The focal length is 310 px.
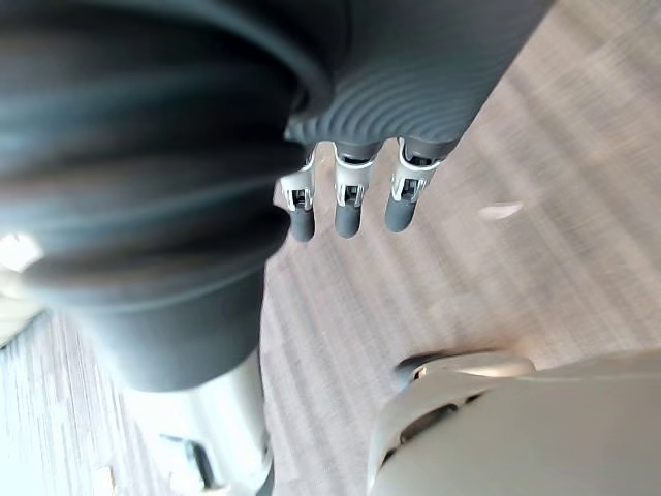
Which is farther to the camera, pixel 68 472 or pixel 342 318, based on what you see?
pixel 68 472

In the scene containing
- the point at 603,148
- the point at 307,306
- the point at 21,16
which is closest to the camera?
the point at 21,16

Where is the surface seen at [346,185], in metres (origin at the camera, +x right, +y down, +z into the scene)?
(0.012, -0.039, 0.162)

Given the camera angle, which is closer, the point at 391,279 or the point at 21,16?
the point at 21,16

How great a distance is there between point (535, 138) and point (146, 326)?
2.151 ft

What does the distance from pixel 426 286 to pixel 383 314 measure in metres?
0.096

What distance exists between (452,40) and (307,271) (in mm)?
652

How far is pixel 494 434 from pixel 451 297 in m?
0.422

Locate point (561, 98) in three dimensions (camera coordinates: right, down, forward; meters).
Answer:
(0.396, -0.272, 0.521)

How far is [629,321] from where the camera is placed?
459 mm

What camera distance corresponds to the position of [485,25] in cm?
6.3

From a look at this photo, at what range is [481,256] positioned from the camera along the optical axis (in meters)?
0.560

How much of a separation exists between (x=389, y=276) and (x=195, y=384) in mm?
576

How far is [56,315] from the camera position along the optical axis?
1339 millimetres

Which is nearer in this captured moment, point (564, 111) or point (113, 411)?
point (564, 111)

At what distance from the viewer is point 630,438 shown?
13.6cm

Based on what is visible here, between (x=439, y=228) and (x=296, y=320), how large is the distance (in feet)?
1.179

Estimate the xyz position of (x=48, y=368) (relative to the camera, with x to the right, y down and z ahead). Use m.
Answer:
(-1.171, 0.454, 1.311)

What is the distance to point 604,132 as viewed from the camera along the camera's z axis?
0.490 m

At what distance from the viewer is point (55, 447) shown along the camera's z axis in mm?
1177

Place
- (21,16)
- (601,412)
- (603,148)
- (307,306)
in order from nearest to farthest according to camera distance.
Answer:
(21,16) < (601,412) < (603,148) < (307,306)

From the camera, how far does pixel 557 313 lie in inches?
19.68

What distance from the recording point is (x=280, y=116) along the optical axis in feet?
0.190
